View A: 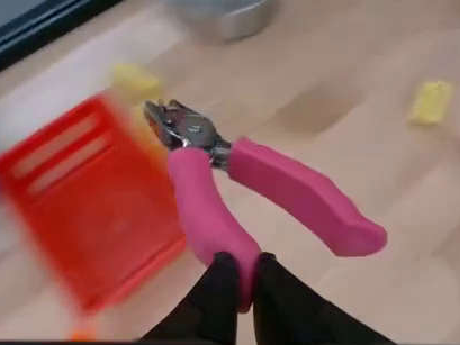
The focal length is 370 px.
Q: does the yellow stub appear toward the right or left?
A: right
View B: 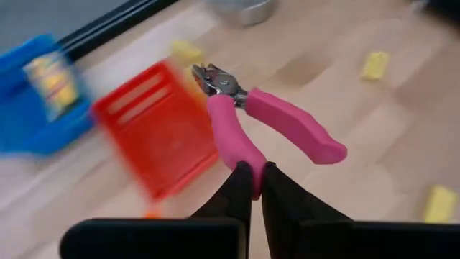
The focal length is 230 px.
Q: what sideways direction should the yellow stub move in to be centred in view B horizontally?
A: left
